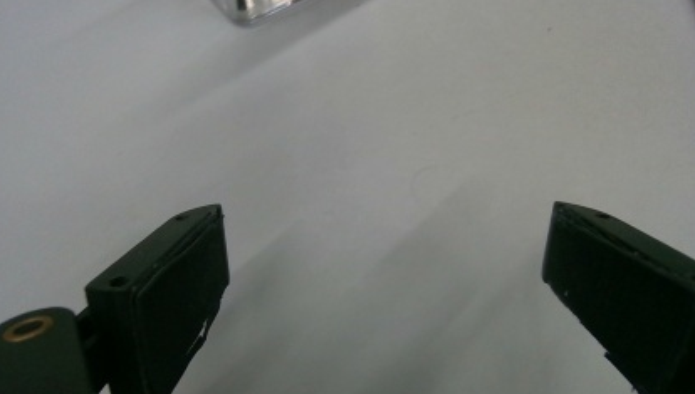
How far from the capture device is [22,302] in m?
0.111

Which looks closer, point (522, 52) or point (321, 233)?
point (321, 233)

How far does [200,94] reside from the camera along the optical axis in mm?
147

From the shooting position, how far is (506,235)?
0.126 metres

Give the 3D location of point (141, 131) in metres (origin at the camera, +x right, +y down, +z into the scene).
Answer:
(-0.078, -0.025, 0.138)

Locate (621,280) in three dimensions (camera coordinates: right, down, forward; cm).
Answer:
(5.3, 1.6, 6.9)

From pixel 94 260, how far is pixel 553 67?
0.638 feet

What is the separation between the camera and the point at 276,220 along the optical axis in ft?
0.410

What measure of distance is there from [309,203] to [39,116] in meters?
0.111

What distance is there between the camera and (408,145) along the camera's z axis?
14.0 centimetres

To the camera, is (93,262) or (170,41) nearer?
(93,262)

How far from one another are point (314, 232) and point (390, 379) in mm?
51

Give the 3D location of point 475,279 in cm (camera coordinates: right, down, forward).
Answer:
(4.2, 2.7, 11.9)

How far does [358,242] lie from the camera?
0.123 metres

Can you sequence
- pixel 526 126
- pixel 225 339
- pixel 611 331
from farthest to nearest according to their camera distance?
1. pixel 526 126
2. pixel 225 339
3. pixel 611 331

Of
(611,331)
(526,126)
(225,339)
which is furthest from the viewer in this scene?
(526,126)

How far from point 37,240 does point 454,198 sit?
0.142m

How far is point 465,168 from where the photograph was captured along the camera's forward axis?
137mm

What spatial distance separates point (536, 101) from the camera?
15.2 centimetres

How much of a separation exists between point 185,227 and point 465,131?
0.360 feet

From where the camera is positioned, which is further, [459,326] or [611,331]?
[459,326]

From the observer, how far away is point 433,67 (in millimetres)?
158

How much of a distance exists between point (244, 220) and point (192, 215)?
0.133ft
